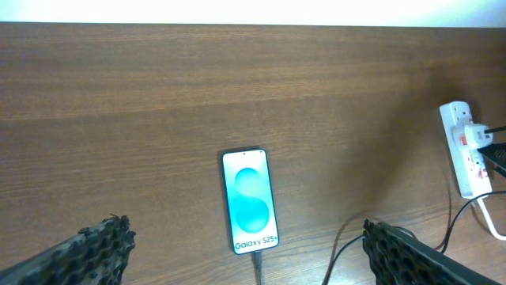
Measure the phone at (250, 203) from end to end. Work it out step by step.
Actual size ≈ 15.7 cm
Opposite edges: (244, 151), (257, 250)
Apparent size = √((257 - 244)² + (250 - 151)²) = 100 px
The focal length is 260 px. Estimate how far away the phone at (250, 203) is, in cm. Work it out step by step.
Distance from the camera = focal length · actual size / apparent size = 260 · 15.7 / 100 = 40.8 cm
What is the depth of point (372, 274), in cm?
45.6
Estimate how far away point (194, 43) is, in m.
0.441
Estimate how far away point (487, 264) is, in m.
0.530
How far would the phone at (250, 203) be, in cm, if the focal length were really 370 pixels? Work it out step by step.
Distance from the camera = focal length · actual size / apparent size = 370 · 15.7 / 100 = 58.1 cm
